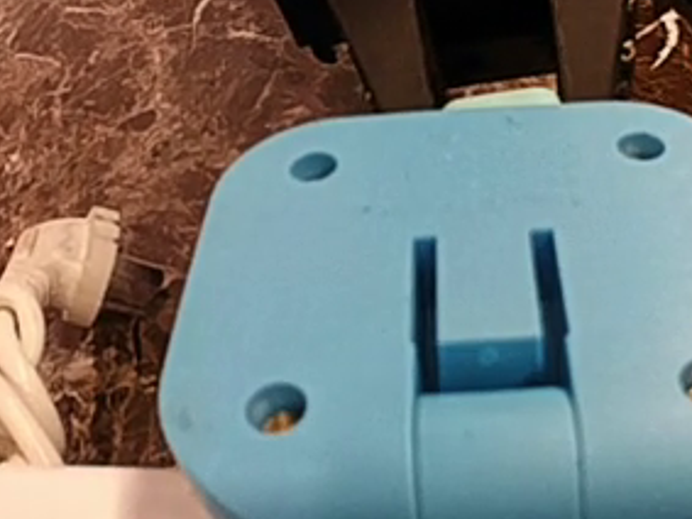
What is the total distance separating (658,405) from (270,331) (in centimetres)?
3.8

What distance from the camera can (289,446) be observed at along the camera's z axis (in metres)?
0.073

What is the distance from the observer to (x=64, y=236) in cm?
22.4

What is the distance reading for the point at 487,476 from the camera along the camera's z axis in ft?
0.229

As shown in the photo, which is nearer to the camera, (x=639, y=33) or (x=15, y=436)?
(x=15, y=436)

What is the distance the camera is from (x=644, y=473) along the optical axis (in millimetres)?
67

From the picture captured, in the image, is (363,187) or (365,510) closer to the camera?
(365,510)

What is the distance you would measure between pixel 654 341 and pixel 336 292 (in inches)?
1.25

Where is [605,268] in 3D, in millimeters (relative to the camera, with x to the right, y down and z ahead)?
(26, 1, 82)

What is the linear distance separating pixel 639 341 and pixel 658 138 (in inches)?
1.27

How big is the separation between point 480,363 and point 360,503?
0.059 feet

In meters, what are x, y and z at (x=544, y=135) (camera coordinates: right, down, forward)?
(0.024, -0.015, 0.099)

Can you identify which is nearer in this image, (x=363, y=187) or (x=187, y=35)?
(x=363, y=187)

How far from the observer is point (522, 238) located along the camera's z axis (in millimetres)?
87

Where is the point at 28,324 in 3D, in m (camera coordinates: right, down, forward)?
(-0.077, 0.016, 0.194)

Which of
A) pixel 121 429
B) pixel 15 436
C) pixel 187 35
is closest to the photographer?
pixel 15 436

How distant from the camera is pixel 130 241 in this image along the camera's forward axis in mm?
279

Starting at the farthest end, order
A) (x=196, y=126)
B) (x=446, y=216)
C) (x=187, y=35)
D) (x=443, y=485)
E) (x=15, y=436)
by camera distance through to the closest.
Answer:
(x=187, y=35), (x=196, y=126), (x=15, y=436), (x=446, y=216), (x=443, y=485)

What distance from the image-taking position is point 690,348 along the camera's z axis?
73mm

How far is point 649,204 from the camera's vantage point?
0.287 ft

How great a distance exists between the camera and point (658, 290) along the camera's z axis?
7.9cm

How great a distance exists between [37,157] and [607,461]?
308 mm

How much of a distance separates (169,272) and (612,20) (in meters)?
0.162
